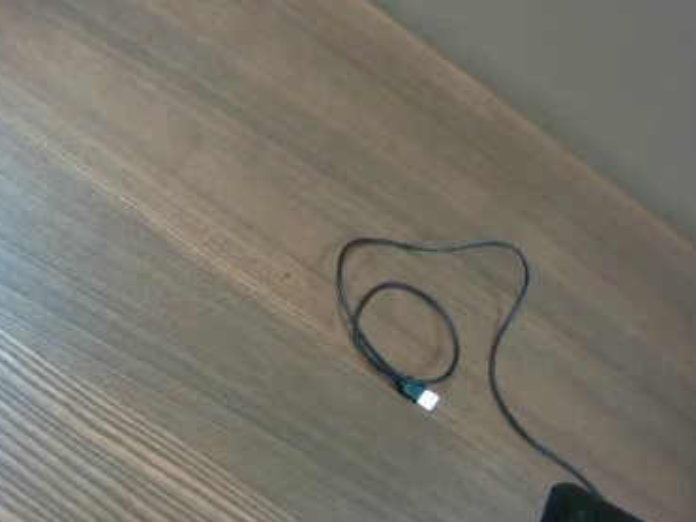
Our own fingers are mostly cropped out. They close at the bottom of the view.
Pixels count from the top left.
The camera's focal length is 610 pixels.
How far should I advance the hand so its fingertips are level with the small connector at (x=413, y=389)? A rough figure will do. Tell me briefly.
Close to 322 mm.

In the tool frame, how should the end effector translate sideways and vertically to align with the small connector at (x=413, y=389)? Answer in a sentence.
Shift 120 mm right and 203 mm down.

